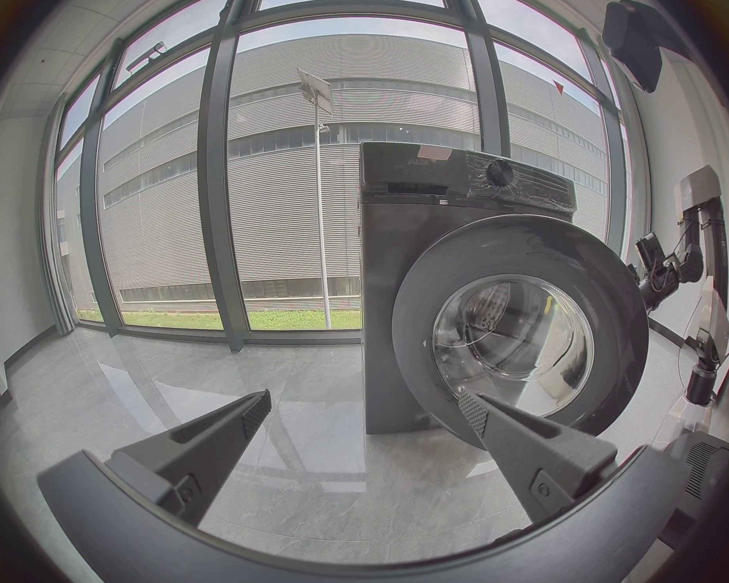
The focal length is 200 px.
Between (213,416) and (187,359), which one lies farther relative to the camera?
(187,359)

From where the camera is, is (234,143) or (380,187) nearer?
(380,187)

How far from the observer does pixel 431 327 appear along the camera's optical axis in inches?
17.12

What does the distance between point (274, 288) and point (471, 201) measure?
104.1cm

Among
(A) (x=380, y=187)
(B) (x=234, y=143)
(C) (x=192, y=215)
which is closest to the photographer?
(A) (x=380, y=187)

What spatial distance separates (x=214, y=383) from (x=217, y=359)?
8.56 inches

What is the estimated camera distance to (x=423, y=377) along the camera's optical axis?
1.493ft

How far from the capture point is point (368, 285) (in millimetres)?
416

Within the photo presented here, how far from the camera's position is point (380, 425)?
0.574 m

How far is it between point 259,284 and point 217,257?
0.280m

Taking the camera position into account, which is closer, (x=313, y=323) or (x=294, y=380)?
(x=294, y=380)

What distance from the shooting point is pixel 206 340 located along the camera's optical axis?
1.102 metres

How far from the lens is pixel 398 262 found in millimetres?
402

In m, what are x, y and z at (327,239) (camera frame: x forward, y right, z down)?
(1.020, -0.191, -0.265)

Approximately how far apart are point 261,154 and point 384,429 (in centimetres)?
132.0

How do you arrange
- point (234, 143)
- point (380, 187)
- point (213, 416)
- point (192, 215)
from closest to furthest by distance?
1. point (213, 416)
2. point (380, 187)
3. point (234, 143)
4. point (192, 215)

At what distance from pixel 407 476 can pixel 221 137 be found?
162.2 centimetres

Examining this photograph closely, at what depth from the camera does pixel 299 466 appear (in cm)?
48.9

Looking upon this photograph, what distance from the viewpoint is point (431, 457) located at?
0.512m

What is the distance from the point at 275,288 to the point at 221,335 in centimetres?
50.1

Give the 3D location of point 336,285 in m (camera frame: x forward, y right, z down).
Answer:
(1.105, -0.154, -0.031)

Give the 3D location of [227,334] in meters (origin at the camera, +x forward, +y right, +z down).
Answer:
(1.002, -0.770, 0.247)

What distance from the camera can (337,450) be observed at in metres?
0.550
